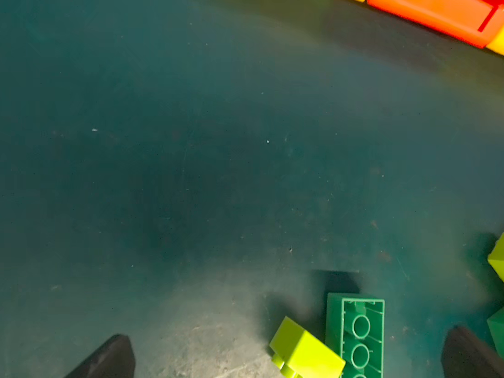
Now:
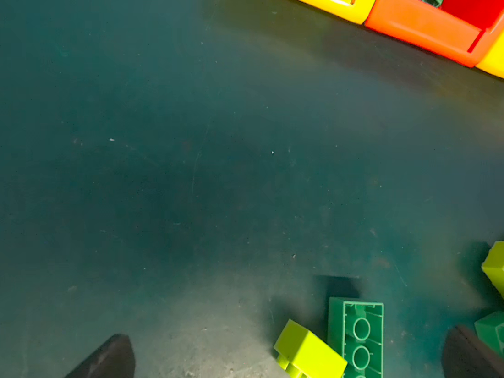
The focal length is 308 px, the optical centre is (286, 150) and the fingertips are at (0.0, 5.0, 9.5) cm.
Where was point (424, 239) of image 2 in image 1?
[428, 231]
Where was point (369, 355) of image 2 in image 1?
[369, 353]
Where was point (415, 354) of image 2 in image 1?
[417, 350]
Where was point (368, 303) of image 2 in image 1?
[368, 300]
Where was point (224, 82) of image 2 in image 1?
[215, 66]
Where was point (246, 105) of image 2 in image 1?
[240, 90]
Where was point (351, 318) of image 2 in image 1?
[350, 315]
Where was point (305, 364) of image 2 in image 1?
[301, 364]
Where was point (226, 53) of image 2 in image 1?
[217, 34]
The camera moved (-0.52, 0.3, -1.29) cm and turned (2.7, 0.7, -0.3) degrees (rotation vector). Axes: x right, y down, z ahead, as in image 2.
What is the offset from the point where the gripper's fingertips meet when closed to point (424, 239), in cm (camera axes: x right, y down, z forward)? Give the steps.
Same point in image 1: (428, 231)
Lens distortion: small
Corrected for the turn = (428, 231) rotated by (-2.7, -0.7, 0.3) degrees = (425, 247)
Disparity in y = 247 - 239 = 8 px, too small to triangulate
Estimated depth ≈ 25.6 cm
Right of the camera ≈ 11.5 cm
Down from the camera ≈ 6.9 cm
Offset = (right, down, depth) - fingertips = (11.5, 6.9, 25.6) - (0.0, 5.0, 9.5) = (11.5, 1.9, 16.1) cm
If I closed now, would that point be between the fingertips? no
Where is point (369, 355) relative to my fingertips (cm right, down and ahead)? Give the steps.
Same point in image 1: (369, 353)
Lens distortion: small
Corrected for the turn = (369, 353) rotated by (-2.7, -0.7, 0.3) degrees = (367, 374)
Disparity in y = 374 - 355 = 19 px
Pixels from centre = 374 - 150 = 224 px
Depth = (focal length × move down - pixels from centre × move ahead) / disparity = (308 × 0.3 - 224 × (-1.29)) / 19 = (92.4 - (-288.96)) / 19 = 381.36 / 19 = 20.1 cm
Right of the camera ≈ 5.5 cm
Down from the camera ≈ 12.5 cm
Offset = (right, down, depth) - fingertips = (5.5, 12.5, 20.1) - (0.0, 5.0, 9.5) = (5.5, 7.5, 10.6) cm
If I closed now, would that point be between the fingertips? no
